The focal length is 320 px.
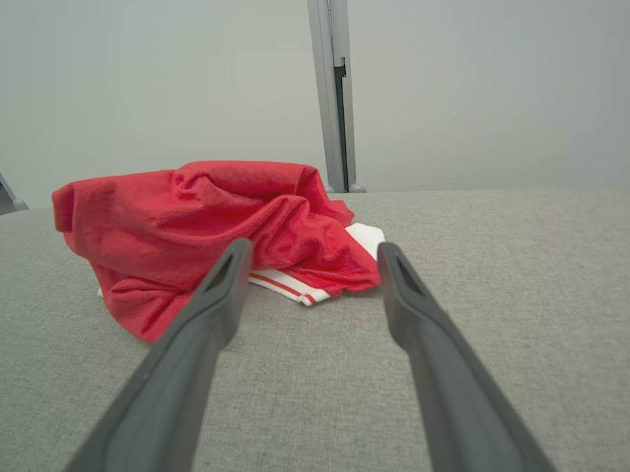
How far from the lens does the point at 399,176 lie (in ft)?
2.222

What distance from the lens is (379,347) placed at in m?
0.204

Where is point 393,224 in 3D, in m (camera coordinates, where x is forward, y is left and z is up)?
(0.330, -0.081, 0.012)

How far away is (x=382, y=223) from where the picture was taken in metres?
0.335

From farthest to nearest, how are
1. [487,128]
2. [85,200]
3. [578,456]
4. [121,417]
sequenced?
[487,128]
[85,200]
[578,456]
[121,417]

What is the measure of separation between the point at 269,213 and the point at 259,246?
2.6cm

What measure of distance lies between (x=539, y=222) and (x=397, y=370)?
0.739 feet

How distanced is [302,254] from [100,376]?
0.525 ft

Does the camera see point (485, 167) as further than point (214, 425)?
Yes

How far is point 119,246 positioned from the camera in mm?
192

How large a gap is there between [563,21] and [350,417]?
65.1cm

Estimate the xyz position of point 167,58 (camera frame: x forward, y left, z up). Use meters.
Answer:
(0.632, 0.297, 0.356)

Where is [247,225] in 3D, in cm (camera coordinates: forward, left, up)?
(22.0, 4.6, 0.7)

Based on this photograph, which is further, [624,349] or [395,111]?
[395,111]

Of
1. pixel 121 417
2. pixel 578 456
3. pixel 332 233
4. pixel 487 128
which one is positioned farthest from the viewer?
pixel 487 128

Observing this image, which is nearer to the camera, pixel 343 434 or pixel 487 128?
pixel 343 434

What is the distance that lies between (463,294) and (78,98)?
0.887 m

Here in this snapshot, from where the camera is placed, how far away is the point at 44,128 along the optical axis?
0.784 meters

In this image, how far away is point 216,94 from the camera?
65.1 cm

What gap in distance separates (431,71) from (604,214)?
1.241 ft

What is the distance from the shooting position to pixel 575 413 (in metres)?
0.159

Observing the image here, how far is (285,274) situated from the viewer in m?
0.261

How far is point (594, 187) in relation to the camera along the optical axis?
1.978ft
